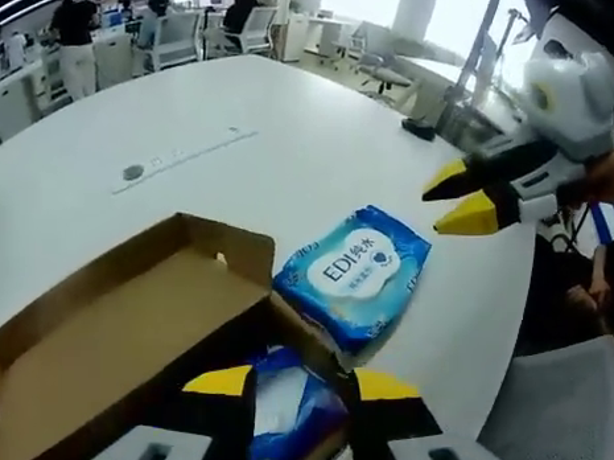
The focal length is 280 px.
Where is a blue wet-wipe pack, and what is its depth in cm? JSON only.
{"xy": [350, 280], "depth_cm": 27.0}
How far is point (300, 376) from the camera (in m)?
0.19
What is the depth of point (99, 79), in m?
1.74
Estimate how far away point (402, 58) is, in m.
1.76
